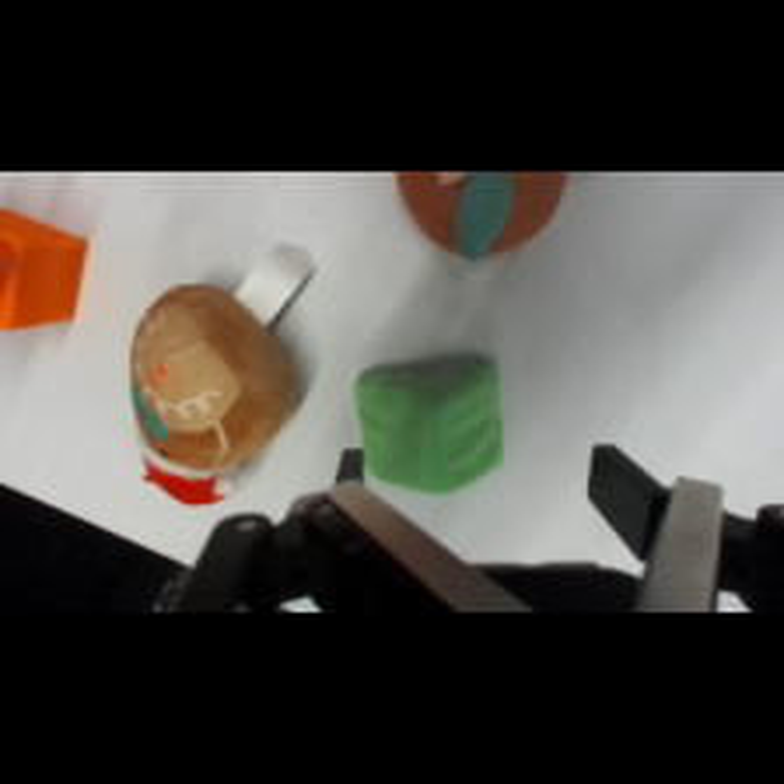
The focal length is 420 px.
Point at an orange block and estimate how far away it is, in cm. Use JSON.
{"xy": [40, 267], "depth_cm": 24.5}
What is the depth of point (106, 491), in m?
0.322
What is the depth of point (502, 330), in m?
0.285
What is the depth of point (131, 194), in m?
0.263
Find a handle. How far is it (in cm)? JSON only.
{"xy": [278, 285], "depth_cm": 25.3}
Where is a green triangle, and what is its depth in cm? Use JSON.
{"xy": [428, 421], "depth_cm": 25.4}
